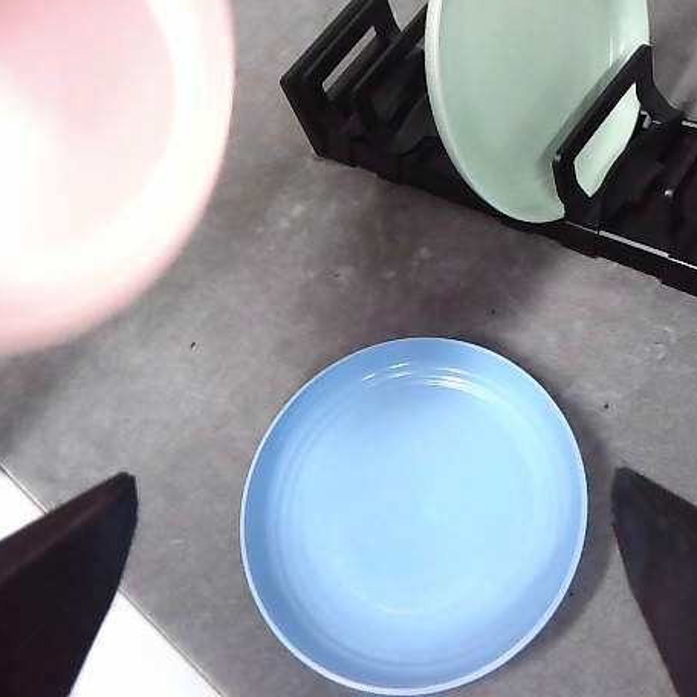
[request] Along the approach direction, how far must the gripper still advance to reach the blue plate at column 414, row 514? Reply in plain English.
[reply] The axial distance from the jaws to the blue plate at column 414, row 514 is 22.5 cm.
[request] if the hand moves 20 cm straight ahead, does it still fall short of the mint green plate at column 526, row 38
[reply] Yes
[request] Which way to the blue plate at column 414, row 514 from the tool tip, left or right? Reply in plain English.
[reply] To bring the tool in line with the blue plate at column 414, row 514, nudge it right.
[request] In the wrist camera image, what side-to-side and up-down translation aligns the tool tip with the mint green plate at column 526, row 38? Reply in plain English.
[reply] In its own frame, the gripper should go toward the mint green plate at column 526, row 38 by 9.3 cm right and 8.4 cm up.
[request] need the TCP aimed at the blue plate at column 414, row 514, camera frame up or down? Reply in plain English.
[reply] For the fingers to point right at the blue plate at column 414, row 514, the wrist-cam view says move down.
